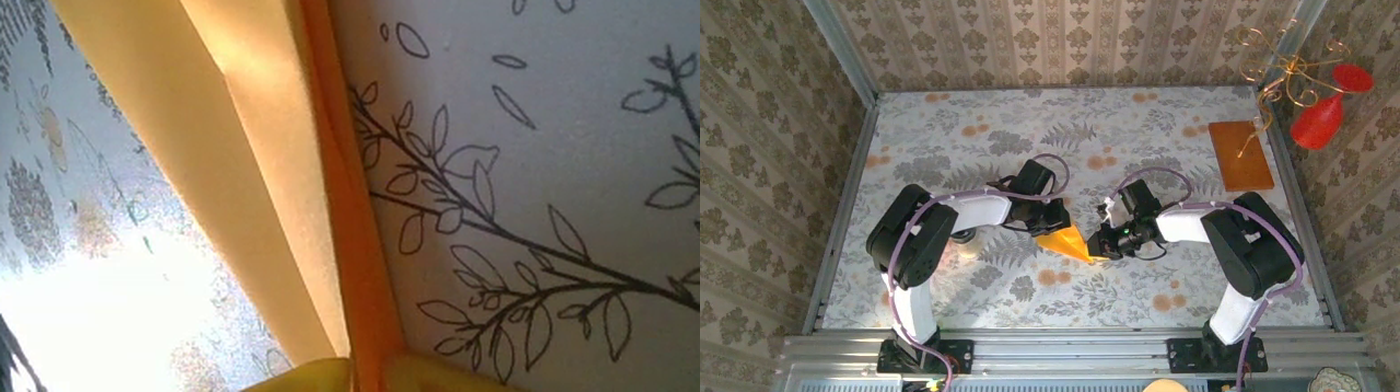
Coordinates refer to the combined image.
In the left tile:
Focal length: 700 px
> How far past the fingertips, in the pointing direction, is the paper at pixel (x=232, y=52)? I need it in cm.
2.1 centimeters
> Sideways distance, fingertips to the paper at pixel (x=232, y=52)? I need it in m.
left 0.019 meters
